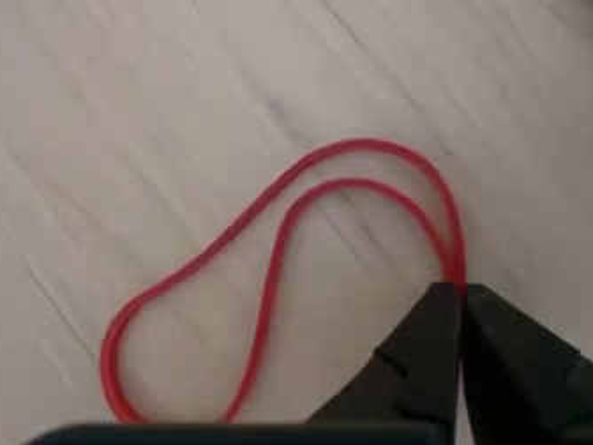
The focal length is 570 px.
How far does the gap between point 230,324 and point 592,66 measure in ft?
0.25

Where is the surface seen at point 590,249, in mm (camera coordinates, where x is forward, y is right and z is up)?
(90, 49, -5)

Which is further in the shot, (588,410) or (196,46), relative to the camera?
(196,46)

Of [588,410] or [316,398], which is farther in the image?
[316,398]

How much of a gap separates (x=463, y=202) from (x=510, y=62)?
0.98 inches

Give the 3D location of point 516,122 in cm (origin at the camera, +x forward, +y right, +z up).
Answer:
(9.1, 3.7, 1.7)

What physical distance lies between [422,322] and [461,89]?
1.55 inches

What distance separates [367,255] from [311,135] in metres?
0.02

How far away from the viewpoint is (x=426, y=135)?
94mm

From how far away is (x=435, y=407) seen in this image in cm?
6.0

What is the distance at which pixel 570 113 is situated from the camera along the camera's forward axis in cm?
8.9

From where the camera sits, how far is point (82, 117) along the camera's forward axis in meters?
0.11

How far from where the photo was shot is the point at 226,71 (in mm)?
101

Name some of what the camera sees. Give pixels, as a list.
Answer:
- red rubber band (279, 242)

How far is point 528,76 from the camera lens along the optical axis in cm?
9.0

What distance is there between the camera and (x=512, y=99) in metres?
0.09

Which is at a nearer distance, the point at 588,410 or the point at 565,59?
the point at 588,410

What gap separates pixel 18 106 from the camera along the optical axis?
4.27 inches
